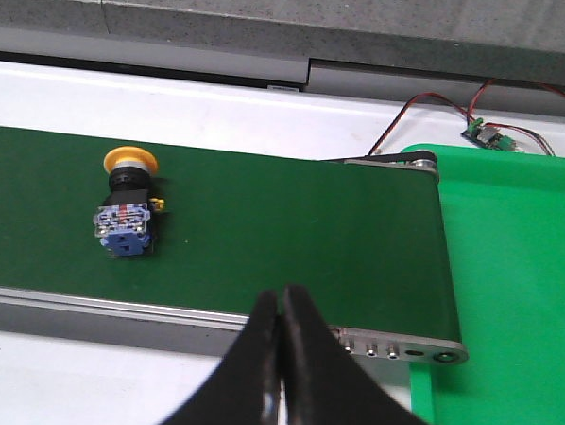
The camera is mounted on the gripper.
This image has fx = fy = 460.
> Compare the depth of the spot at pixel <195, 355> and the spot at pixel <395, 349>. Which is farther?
spot at pixel <195, 355>
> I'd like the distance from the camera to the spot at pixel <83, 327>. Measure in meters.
0.33
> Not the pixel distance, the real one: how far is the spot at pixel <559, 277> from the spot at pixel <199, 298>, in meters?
0.31
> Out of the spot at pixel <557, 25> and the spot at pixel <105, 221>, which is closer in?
spot at pixel <105, 221>
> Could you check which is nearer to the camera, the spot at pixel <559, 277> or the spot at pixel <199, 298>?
spot at pixel <199, 298>
